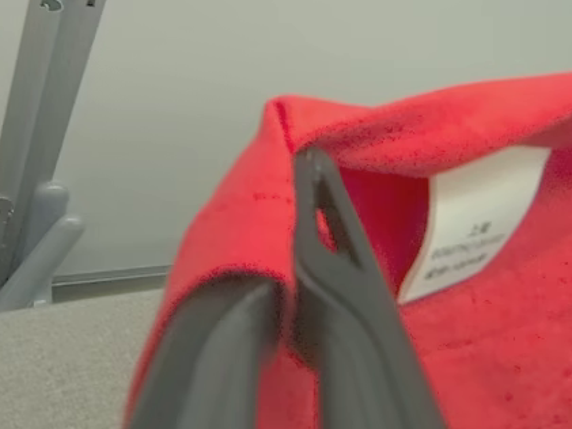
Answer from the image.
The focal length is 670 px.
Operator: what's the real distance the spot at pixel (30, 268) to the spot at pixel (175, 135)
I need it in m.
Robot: 0.221
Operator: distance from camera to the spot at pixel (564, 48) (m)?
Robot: 1.031
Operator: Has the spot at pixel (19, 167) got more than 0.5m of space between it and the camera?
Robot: yes
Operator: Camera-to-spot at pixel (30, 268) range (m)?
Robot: 0.747
